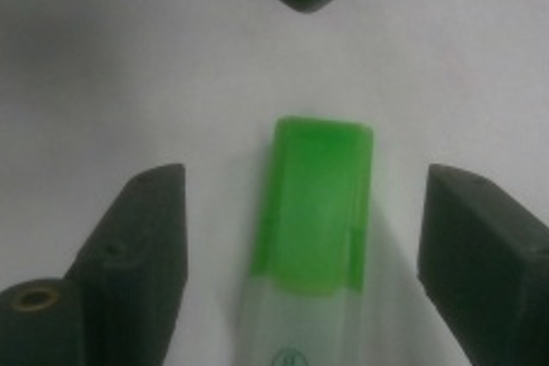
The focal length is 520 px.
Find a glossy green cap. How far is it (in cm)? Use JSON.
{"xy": [311, 241], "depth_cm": 12.1}
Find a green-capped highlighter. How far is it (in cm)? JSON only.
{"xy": [304, 278], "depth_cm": 11.9}
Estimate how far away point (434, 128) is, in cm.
13.7
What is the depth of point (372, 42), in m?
0.15
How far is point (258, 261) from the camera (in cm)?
12.3
